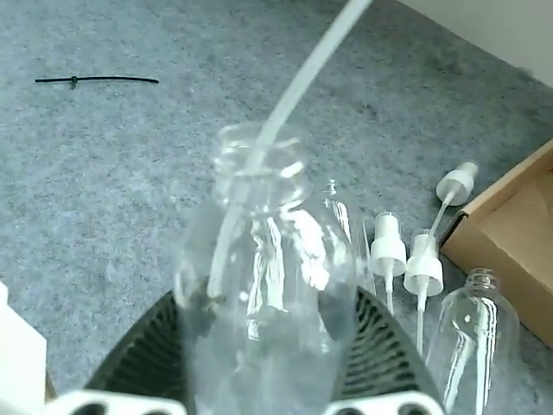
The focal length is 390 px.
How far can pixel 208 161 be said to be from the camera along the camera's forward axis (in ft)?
1.017

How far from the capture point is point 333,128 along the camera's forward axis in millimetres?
345

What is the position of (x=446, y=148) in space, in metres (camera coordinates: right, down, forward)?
(0.139, -0.052, 0.339)

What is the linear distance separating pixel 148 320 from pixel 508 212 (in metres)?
0.283

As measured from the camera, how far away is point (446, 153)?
335 mm

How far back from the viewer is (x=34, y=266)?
24.1 cm

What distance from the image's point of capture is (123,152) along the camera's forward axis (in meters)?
0.309

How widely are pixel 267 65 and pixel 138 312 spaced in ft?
0.910

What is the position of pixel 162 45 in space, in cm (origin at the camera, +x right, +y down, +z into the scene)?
(-13.0, -17.0, 41.1)

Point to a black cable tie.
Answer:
(96, 78)

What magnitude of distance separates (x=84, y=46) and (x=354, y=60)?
28.0 centimetres

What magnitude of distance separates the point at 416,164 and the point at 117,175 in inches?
9.35

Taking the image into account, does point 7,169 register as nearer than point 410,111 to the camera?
Yes

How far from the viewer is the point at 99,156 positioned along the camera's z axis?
30.4 centimetres

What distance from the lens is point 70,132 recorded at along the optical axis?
319mm

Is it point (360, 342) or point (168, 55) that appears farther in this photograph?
point (168, 55)

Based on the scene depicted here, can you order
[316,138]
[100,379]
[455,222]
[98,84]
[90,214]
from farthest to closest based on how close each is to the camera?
[98,84] → [316,138] → [90,214] → [455,222] → [100,379]

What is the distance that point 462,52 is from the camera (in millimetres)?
443

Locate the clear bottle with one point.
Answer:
(259, 285)
